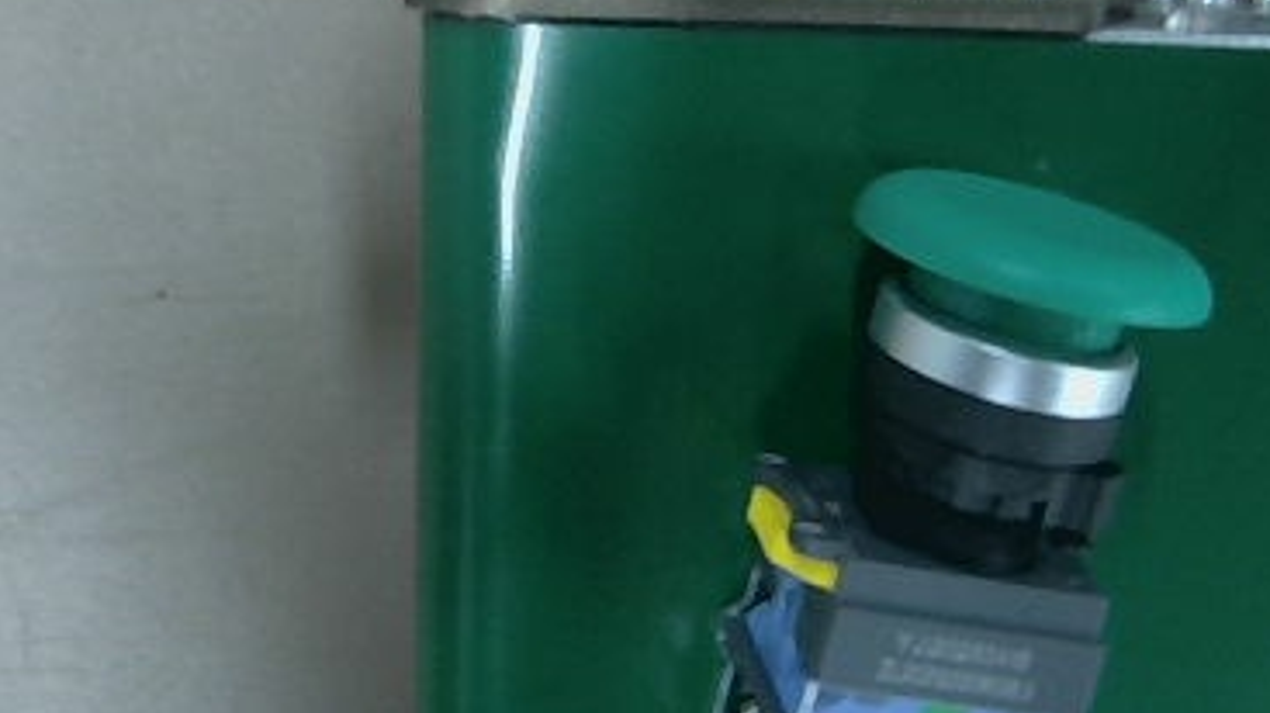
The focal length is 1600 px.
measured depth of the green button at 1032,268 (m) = 0.18
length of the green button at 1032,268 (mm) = 44
